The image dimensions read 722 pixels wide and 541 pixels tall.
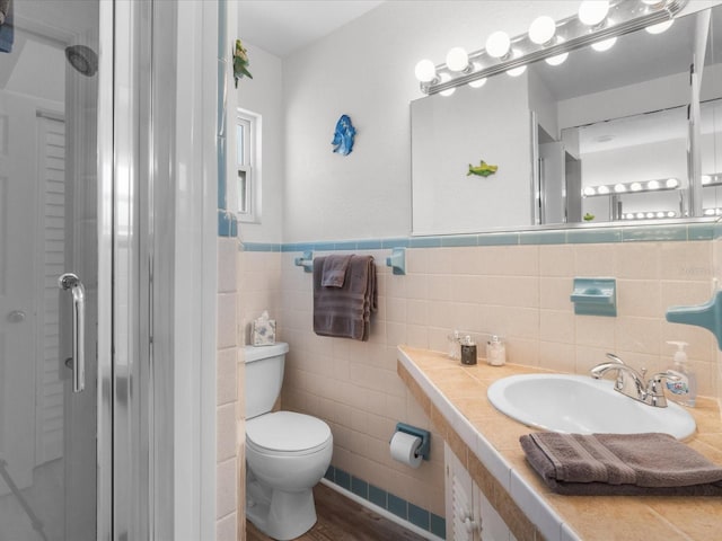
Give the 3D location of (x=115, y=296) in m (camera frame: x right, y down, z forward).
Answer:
(-0.39, 0.04, 0.64)

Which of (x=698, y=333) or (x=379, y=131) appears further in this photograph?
(x=379, y=131)

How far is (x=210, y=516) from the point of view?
68cm

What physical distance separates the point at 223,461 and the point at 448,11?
6.01 feet

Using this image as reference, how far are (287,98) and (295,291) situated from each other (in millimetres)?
1174

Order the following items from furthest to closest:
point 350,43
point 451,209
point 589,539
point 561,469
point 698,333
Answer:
point 350,43
point 451,209
point 698,333
point 561,469
point 589,539

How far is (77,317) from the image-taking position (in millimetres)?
643

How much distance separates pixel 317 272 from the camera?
6.83 ft

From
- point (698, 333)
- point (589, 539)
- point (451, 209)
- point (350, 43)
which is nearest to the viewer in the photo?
point (589, 539)

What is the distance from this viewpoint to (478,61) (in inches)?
62.7

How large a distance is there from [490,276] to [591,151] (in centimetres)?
54

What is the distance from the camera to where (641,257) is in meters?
1.25

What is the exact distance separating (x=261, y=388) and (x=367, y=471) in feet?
2.22

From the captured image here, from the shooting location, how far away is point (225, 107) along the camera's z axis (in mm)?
707

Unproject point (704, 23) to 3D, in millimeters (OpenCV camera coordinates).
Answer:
(988, -712, 1172)

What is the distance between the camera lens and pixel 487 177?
1.60 m

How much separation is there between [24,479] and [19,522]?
69 mm

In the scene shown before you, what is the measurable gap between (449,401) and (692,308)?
58 cm

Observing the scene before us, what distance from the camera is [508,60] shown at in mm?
1519

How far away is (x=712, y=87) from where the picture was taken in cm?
114

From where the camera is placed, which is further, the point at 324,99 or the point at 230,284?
the point at 324,99

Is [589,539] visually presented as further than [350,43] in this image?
No

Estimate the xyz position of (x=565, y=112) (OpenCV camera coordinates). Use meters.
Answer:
(0.71, -0.55, 1.41)
